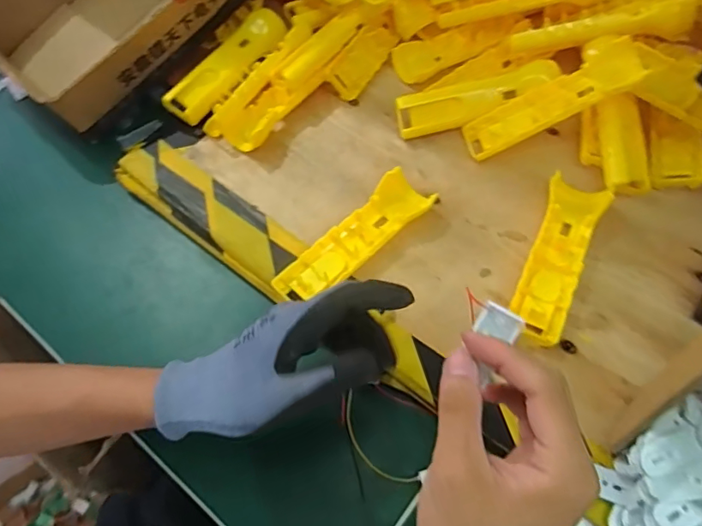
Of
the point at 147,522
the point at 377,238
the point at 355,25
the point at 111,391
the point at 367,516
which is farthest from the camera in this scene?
the point at 355,25

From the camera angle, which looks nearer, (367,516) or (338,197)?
(367,516)

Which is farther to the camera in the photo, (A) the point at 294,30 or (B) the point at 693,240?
(A) the point at 294,30

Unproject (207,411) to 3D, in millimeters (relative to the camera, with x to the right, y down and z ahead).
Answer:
(-88, 92, 318)

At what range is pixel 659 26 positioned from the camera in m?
0.51

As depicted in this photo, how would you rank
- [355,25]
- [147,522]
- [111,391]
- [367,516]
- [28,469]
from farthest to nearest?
[28,469], [355,25], [147,522], [367,516], [111,391]

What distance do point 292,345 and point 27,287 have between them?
32.5 centimetres

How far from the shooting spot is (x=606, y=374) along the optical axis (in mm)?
400

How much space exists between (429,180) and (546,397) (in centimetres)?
30.7

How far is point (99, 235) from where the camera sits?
20.29 inches

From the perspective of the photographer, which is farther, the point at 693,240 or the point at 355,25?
the point at 355,25

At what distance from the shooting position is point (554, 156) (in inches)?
20.38

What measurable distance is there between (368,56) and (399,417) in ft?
1.27

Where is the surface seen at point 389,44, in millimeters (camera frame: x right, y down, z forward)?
(43, -247, 585)

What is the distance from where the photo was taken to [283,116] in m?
0.54

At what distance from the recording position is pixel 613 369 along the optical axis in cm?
40.2

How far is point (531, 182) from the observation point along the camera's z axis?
502 mm

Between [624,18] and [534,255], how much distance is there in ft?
0.88

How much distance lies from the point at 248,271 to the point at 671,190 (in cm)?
39.7

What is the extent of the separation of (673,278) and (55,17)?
2.437 feet

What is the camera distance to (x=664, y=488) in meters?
0.31

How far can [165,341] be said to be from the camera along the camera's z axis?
1.456ft

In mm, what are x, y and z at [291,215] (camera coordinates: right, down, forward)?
(-58, -46, 498)
